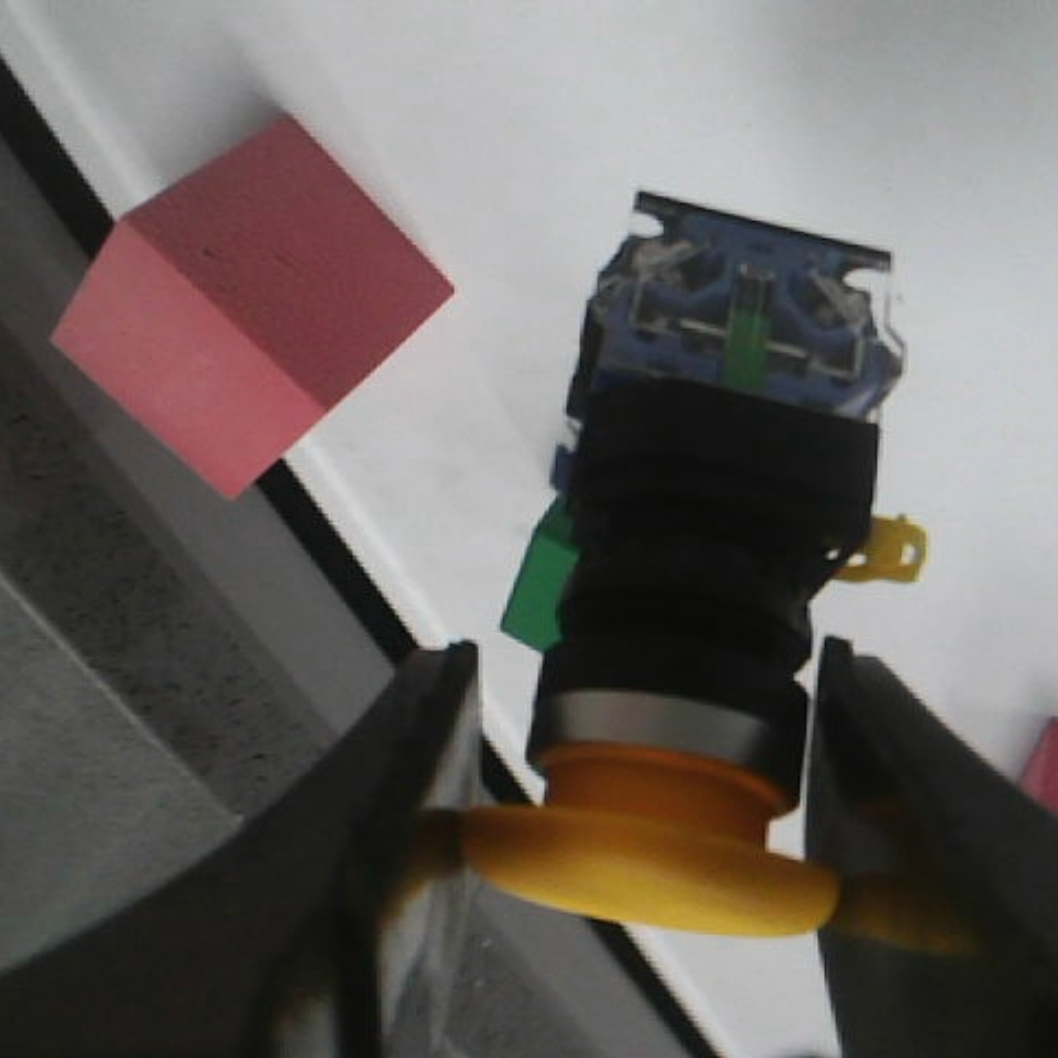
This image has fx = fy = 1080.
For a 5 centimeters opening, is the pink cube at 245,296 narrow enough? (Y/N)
N.
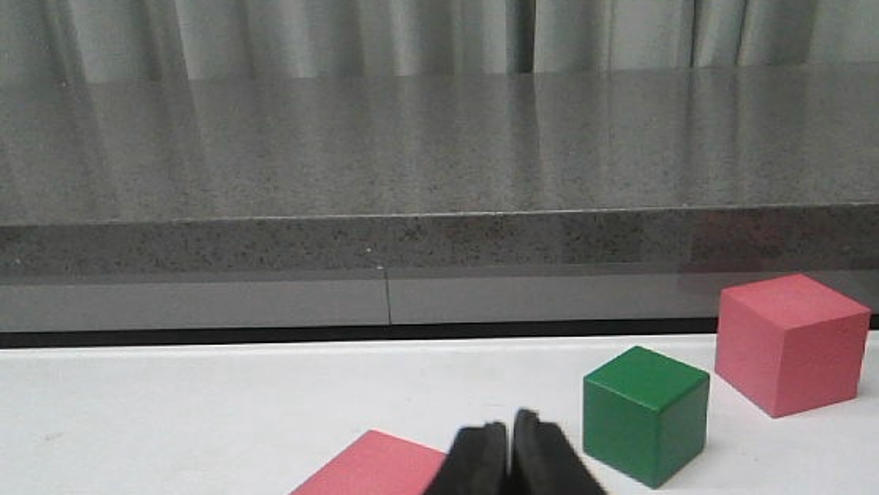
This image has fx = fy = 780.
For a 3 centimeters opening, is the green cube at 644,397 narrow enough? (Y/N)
N.
